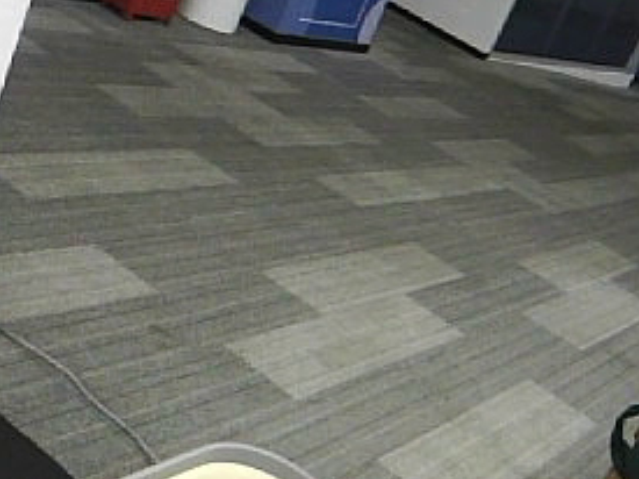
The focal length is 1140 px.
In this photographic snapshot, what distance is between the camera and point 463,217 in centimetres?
449.3

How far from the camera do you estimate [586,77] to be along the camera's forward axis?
7.68 m

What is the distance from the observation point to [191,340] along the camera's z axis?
2747 millimetres

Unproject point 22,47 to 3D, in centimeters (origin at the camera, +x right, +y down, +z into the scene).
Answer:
(-107.9, -69.4, 422.7)

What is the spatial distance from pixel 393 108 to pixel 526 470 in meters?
3.00

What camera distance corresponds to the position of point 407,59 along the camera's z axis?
670.0 cm

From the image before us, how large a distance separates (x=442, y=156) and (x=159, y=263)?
2.37 meters

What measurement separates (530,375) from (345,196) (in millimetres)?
1110

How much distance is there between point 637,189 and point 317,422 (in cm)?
382.7

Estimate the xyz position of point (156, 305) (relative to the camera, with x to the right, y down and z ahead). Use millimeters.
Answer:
(-402, 164, 2836)

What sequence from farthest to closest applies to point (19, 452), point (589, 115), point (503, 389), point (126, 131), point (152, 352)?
point (589, 115)
point (126, 131)
point (503, 389)
point (152, 352)
point (19, 452)

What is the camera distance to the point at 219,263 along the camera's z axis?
3.20 metres

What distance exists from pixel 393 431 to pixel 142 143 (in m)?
1.54

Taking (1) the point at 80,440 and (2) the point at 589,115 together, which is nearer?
(1) the point at 80,440

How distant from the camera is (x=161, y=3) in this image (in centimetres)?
523.7

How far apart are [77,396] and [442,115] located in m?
3.82

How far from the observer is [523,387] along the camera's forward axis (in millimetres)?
3271

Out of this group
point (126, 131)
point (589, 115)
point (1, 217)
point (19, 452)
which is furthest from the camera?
point (589, 115)

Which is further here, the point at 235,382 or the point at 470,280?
the point at 470,280

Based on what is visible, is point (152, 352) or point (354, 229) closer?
point (152, 352)

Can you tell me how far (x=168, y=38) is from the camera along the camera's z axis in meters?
5.14

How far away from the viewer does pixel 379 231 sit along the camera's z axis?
3.98 m

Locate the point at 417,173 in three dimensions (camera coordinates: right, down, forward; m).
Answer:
(0.409, -0.277, 4.793)
